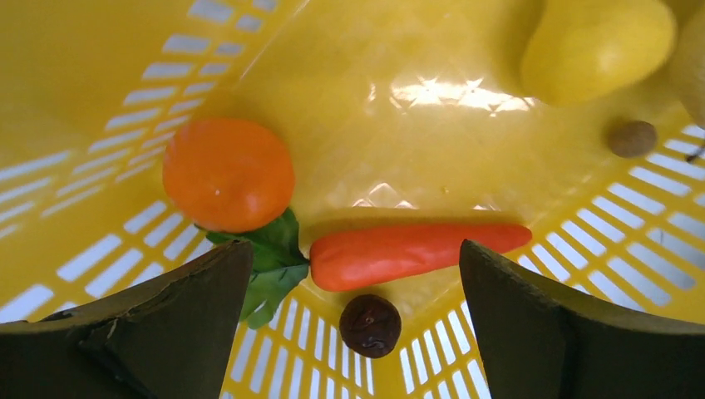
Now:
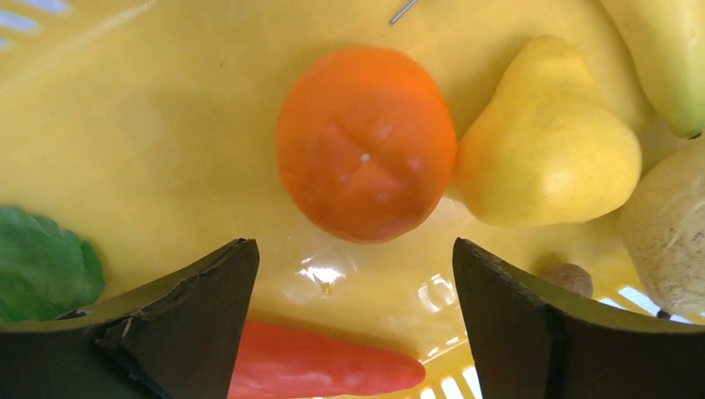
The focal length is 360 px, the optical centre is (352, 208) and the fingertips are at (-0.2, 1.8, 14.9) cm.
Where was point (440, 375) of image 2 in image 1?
[544, 232]
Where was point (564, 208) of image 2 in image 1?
[619, 76]
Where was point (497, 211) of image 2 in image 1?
[566, 94]
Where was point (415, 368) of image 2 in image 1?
[524, 231]
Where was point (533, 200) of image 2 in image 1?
[593, 78]
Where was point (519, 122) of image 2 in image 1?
[572, 25]
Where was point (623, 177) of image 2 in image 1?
[660, 39]
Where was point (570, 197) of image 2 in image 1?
[622, 67]
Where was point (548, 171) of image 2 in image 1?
[601, 53]
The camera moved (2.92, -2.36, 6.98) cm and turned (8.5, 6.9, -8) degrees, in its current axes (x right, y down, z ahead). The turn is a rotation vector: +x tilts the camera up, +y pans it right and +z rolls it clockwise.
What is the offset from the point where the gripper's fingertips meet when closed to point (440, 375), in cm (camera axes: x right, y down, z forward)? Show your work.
Same point in image 1: (544, 232)
Lens distortion: small
Corrected for the turn = (544, 232) rotated by (-8.5, -6.9, 8) degrees = (487, 307)
Disparity in y = 307 - 375 = -68 px
Pixels from centre = 307 - 208 = 99 px
Depth = (focal length * move down - pixels from centre * move ahead) / disparity = (360 * (-2.36) - 99 * 6.98) / (-68) = (-849.6 - 691.02) / (-68) = -1540.62 / (-68) = 22.7 cm
Right of the camera = (x - centre x) * depth / focal length = (440 - 352) * 22.7 / 360 = 5.5 cm
Down from the camera = (y - centre y) * depth / focal length = (375 - 208) * 22.7 / 360 = 10.5 cm
From the fingertips = (right, down, depth) - fingertips = (5.5, 10.5, 22.7) - (-0.2, 1.8, 14.9) = (5.7, 8.7, 7.8) cm
Between the fingers? no
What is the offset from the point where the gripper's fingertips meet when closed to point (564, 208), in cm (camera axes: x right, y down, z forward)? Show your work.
Same point in image 1: (619, 76)
Lens distortion: too large to triangulate
Depth: about 13.7 cm
Right of the camera = (x - centre x) * depth / focal length = (564 - 352) * 13.7 / 360 = 8.1 cm
Down from the camera = (y - centre y) * depth / focal length = (208 - 208) * 13.7 / 360 = 0.0 cm
From the fingertips = (right, down, depth) - fingertips = (8.1, 0.0, 13.7) - (-0.2, 1.8, 14.9) = (8.3, -1.8, -1.2) cm
Between the fingers? no
